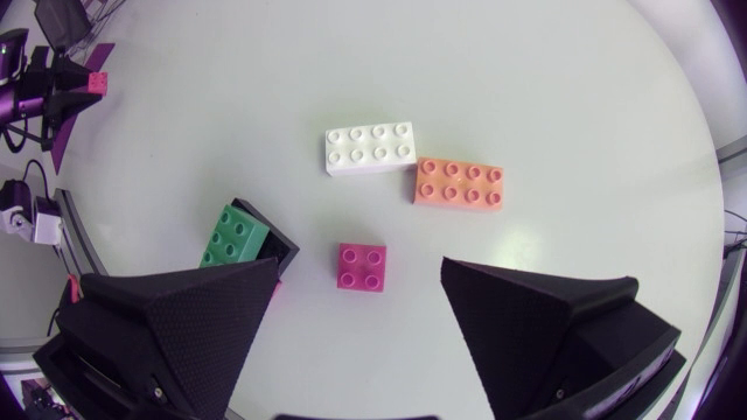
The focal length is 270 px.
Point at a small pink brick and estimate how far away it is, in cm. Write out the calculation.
Position in the image: (362, 258)
Edges: (338, 265), (384, 269)
Apparent span = √((384 - 338)² + (269 - 265)²) = 46 px
True span ≈ 3.0 cm
Distance = focal length · true span / apparent span = 270 · 3.0 / 46 = 17.6 cm
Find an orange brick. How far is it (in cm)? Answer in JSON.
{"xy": [455, 184], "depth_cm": 17.3}
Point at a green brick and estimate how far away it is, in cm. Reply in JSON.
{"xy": [239, 232], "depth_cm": 15.9}
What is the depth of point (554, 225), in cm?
17.5
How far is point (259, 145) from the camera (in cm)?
21.6
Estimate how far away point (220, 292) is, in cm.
6.7
